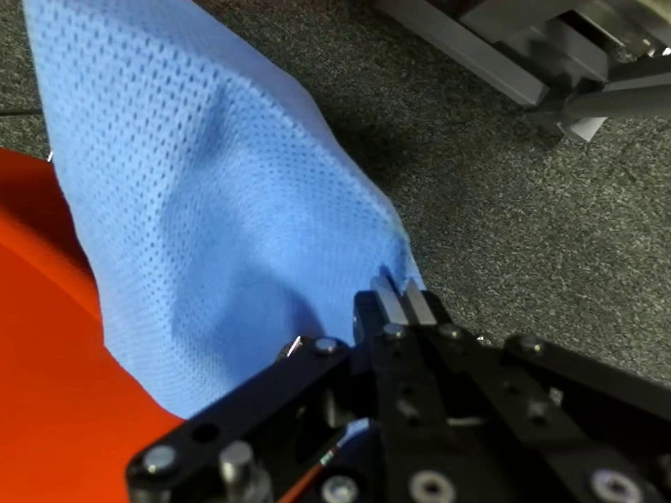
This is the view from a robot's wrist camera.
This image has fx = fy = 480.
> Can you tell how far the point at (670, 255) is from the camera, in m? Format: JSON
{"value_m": 1.112}
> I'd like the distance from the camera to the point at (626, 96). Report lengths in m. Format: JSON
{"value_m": 0.724}
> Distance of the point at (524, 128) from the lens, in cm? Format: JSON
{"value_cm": 100.9}
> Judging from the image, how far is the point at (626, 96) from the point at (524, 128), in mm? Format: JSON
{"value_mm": 289}
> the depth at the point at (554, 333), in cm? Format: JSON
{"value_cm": 113.0}
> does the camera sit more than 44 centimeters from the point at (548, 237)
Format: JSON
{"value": true}
